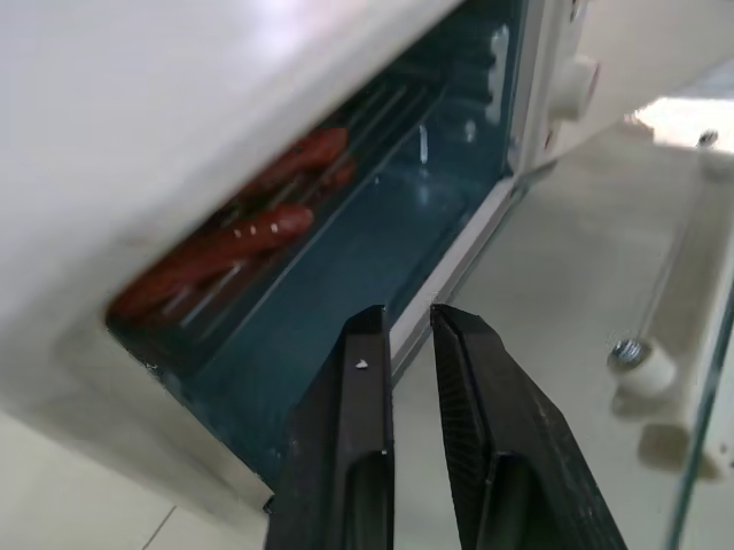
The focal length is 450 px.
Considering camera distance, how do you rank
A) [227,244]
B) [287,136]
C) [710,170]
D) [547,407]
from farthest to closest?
[710,170]
[227,244]
[287,136]
[547,407]

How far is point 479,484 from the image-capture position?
0.063 metres

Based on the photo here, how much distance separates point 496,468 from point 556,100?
261mm

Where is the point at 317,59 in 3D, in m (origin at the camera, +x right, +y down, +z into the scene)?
(-0.012, -0.052, 0.107)

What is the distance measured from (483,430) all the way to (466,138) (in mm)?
256

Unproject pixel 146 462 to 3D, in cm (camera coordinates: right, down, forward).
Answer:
(-5.5, 4.6, 11.1)

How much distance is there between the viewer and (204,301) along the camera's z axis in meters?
0.216

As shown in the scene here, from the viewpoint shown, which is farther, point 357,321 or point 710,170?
point 710,170

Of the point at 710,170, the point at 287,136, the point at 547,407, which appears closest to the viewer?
the point at 547,407

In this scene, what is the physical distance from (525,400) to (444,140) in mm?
257

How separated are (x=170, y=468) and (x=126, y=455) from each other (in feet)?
0.052

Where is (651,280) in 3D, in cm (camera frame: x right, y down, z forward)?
(17.4, 0.2, 27.4)

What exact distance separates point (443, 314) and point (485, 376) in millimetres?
21

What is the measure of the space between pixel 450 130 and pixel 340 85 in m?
0.196

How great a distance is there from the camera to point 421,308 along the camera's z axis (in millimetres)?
234

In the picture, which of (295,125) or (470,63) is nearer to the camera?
(295,125)

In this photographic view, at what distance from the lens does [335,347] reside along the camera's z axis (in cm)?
7.9

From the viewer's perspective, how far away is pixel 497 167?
0.295 m

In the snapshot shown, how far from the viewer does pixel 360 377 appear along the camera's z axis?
0.233ft

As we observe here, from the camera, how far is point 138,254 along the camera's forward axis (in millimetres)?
82

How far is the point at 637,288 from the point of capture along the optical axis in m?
0.271

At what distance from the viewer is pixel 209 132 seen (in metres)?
0.092

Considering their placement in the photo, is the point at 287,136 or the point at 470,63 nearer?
the point at 287,136
